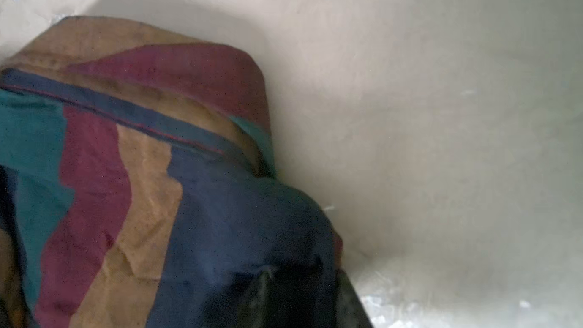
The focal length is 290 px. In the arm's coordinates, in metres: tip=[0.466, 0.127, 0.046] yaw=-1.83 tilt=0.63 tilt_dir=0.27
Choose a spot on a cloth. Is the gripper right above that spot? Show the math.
Cloth: at (112, 250)
Spot straight below the gripper: (297, 292)
Error right in the image ≈ -0.089 m
Error up in the image ≈ 0.002 m
Image right, in the arm's axes = (cos(yaw), sin(yaw)) = (cos(-1.83), sin(-1.83)) = (-0.256, -0.967)
Image up, in the arm's axes = (-sin(yaw), cos(yaw)) = (0.967, -0.256)
Move = error right × image right + error up × image up = -0.089 × (-0.256, -0.967) + 0.002 × (0.967, -0.256) = (0.025, 0.086) m
New position = tip + move = (0.466, 0.127) + (0.025, 0.086) = (0.491, 0.213) m
Distance to move = √(0.025² + 0.086²) = 0.090 m
Lined up (within 0.02 m)? 0.090 ≥ 0.02, so no
